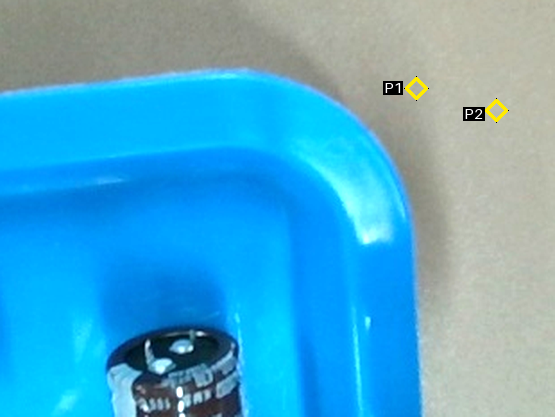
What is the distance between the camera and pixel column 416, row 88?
164 mm

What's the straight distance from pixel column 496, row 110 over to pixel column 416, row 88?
20 mm

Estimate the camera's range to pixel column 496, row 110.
166 mm

